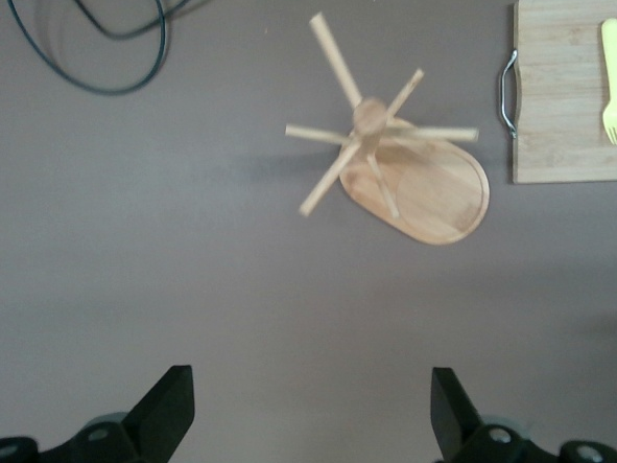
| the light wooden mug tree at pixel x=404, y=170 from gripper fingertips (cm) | 43.7 |
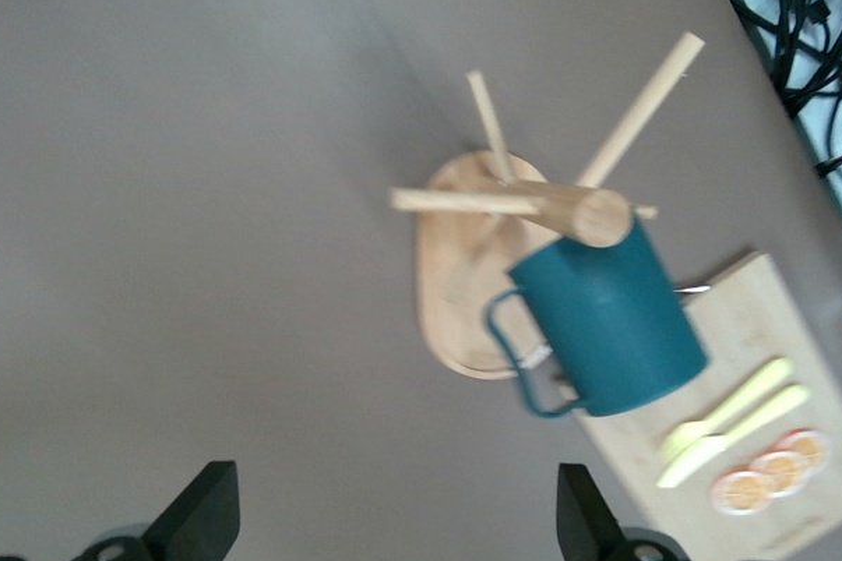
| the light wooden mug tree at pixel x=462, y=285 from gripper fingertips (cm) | 35.7 |
